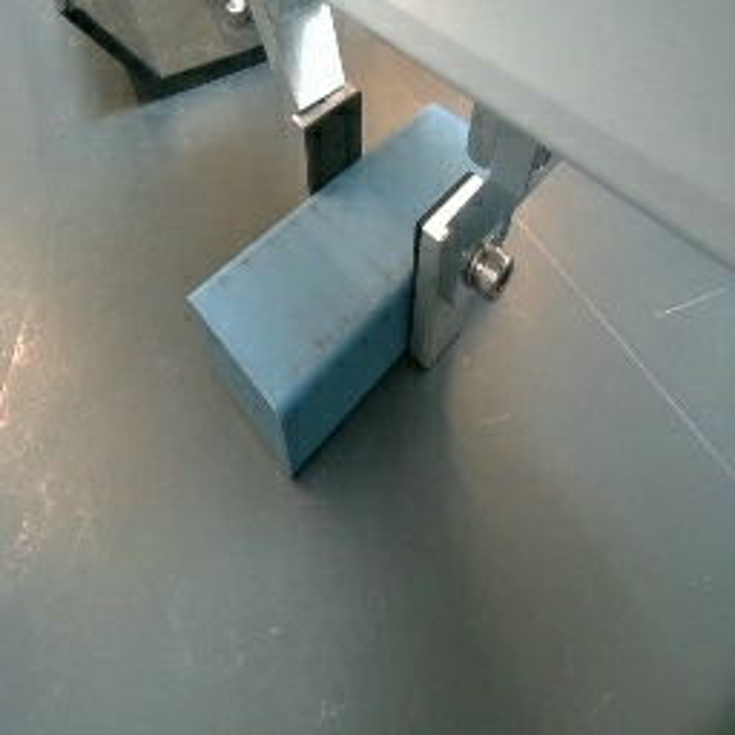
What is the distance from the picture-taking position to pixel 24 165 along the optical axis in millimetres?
186

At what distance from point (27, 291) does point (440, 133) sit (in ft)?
0.501

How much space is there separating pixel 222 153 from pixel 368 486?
0.423 feet

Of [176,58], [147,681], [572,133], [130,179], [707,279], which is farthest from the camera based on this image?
[176,58]

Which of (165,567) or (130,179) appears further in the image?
(130,179)

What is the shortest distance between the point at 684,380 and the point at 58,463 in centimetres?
18.5

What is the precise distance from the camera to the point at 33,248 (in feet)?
0.538

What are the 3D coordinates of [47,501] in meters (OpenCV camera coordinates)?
(-0.084, 0.027, 0.120)

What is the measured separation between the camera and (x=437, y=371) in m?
0.138

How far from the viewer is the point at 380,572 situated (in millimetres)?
111

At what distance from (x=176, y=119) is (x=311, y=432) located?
141mm

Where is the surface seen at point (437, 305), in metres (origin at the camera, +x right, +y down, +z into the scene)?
(0.023, -0.013, 0.130)

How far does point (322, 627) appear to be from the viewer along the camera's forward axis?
105 mm

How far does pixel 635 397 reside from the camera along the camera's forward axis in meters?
0.133

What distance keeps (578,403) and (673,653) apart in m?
0.052

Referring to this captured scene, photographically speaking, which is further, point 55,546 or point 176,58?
point 176,58

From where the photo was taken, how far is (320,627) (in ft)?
0.346

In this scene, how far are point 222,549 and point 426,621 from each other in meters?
0.052

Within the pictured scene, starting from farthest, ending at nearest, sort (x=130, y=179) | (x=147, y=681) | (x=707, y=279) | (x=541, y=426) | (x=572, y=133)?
(x=130, y=179) → (x=707, y=279) → (x=541, y=426) → (x=147, y=681) → (x=572, y=133)

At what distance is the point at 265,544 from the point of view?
0.376ft

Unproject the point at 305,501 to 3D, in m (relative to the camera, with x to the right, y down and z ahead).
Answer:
(-0.014, 0.027, 0.120)

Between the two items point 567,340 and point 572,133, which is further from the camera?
point 567,340

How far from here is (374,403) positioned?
0.438 feet
